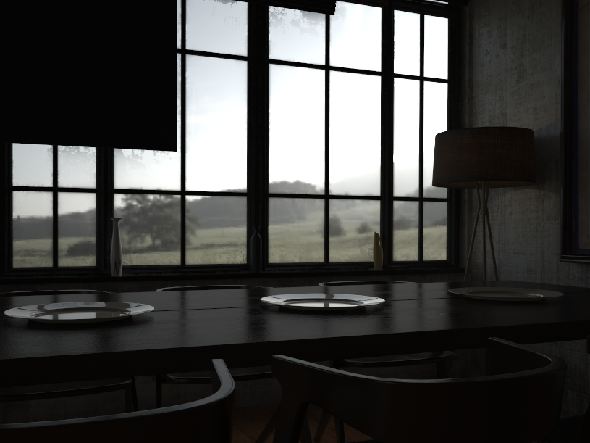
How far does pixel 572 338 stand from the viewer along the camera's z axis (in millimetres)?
2302

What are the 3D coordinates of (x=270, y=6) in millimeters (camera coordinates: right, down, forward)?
(-193, -1665, 5017)

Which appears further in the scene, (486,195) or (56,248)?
(486,195)

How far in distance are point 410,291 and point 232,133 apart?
208cm

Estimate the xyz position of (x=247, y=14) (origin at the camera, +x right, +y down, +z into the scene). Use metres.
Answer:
(-0.37, -1.57, 4.93)

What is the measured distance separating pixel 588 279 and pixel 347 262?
5.81 feet

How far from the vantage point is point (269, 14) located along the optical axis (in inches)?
197

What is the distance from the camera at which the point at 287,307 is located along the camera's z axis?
104 inches

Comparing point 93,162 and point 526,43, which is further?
point 526,43

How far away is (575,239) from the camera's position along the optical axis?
4585 mm

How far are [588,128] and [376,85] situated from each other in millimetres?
1687

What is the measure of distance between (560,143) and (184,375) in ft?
10.3

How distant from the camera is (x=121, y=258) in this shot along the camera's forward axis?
14.4 ft

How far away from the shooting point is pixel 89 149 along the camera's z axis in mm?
4428

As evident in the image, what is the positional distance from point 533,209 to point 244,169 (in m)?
2.25

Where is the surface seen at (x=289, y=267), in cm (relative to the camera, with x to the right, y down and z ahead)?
(-5, 36, 503)

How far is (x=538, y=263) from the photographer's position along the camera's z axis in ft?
16.3

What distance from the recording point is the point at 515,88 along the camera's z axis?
5.23 metres

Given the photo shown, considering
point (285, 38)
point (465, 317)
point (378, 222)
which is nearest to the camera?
point (465, 317)

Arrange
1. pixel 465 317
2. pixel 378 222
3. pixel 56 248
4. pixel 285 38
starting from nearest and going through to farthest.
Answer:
pixel 465 317
pixel 56 248
pixel 285 38
pixel 378 222

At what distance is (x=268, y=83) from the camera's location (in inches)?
197

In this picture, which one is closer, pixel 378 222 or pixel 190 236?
pixel 190 236

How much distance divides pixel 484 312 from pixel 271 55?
10.3 feet
